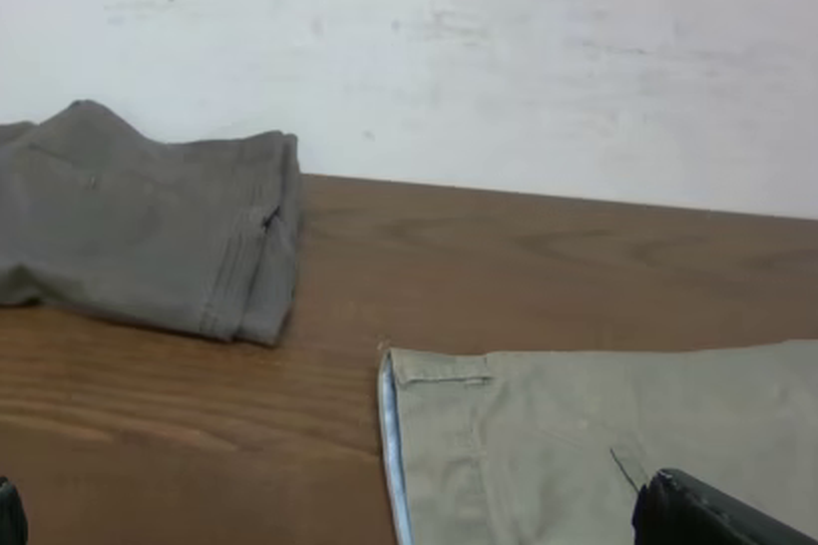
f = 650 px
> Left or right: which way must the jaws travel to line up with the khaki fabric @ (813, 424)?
right
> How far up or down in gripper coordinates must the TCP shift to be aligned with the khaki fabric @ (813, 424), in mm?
164 down
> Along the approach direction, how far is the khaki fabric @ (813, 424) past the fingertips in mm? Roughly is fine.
223
